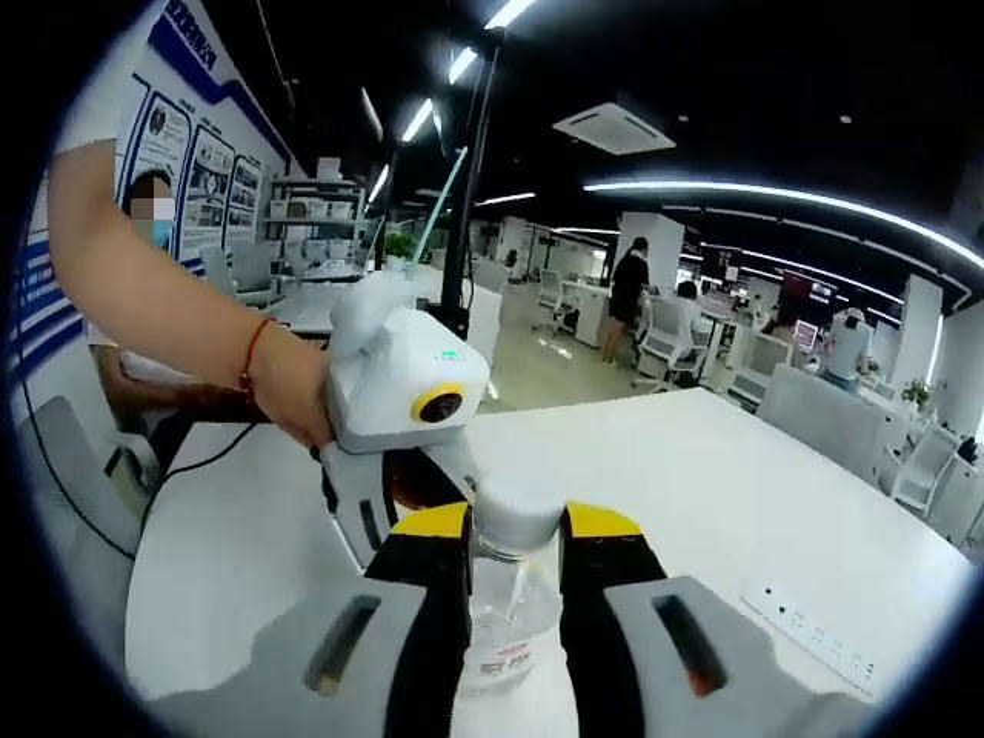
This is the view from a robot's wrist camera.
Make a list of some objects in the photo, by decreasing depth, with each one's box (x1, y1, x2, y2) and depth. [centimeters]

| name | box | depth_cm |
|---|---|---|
| white office chair | [534, 269, 578, 334] | 469.1 |
| white office chair | [635, 297, 681, 377] | 278.3 |
| white office chair | [630, 320, 713, 394] | 265.9 |
| white office chair | [727, 334, 793, 406] | 187.6 |

